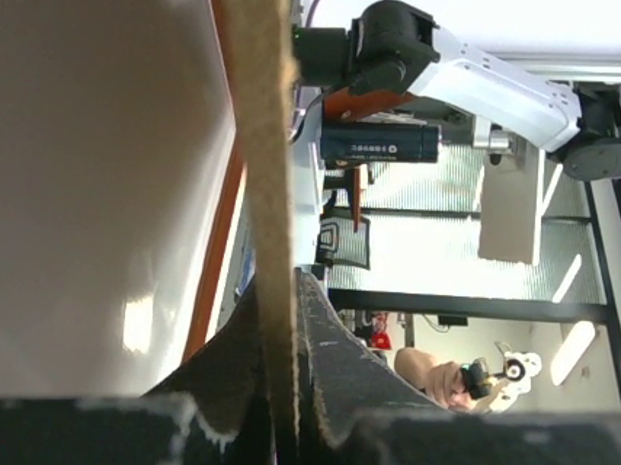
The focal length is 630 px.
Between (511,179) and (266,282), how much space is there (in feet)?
4.00

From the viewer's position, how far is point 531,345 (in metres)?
4.54

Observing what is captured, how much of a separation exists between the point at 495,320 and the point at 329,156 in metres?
3.71

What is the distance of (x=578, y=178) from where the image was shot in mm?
716

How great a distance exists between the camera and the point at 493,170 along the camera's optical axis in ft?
4.16

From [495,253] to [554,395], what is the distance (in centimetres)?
374.9

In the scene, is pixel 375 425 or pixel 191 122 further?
pixel 191 122

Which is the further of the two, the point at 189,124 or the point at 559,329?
the point at 559,329

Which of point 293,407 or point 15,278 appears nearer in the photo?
point 293,407

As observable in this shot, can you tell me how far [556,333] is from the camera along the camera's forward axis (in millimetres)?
4510

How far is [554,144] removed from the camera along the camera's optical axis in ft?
2.29

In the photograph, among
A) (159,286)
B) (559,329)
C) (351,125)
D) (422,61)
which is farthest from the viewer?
(559,329)

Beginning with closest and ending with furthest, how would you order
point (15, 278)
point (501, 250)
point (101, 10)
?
1. point (15, 278)
2. point (101, 10)
3. point (501, 250)

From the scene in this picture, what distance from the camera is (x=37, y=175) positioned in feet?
0.63

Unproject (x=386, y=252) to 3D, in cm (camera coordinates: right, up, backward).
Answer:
(52.0, -13.4, -439.6)

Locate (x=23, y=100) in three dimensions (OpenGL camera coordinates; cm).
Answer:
(-8.4, 3.9, -18.1)

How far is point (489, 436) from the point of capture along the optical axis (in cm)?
3.4

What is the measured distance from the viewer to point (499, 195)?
4.079 feet

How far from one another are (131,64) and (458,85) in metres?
0.46

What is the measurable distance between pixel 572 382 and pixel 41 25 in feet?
15.89

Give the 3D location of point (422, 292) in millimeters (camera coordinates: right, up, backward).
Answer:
(773, -416, -4415)

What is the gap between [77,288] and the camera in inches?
8.63

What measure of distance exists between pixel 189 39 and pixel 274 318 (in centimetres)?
29.1
